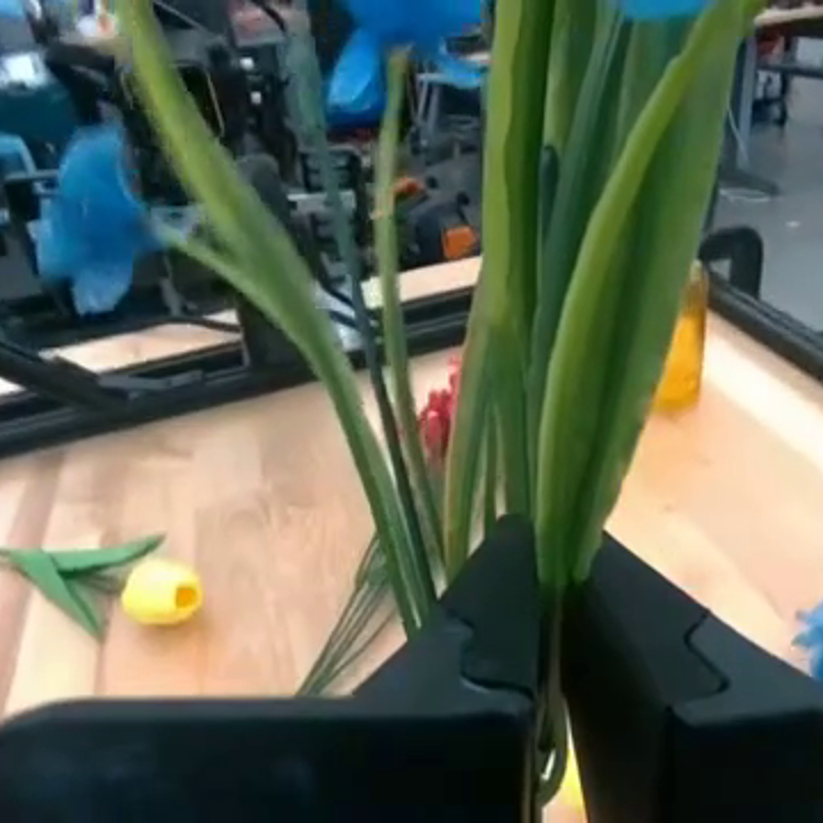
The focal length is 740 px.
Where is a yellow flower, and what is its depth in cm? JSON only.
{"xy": [163, 584], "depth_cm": 38.8}
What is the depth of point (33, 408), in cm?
59.1
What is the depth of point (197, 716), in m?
0.034
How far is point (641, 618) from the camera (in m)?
0.073
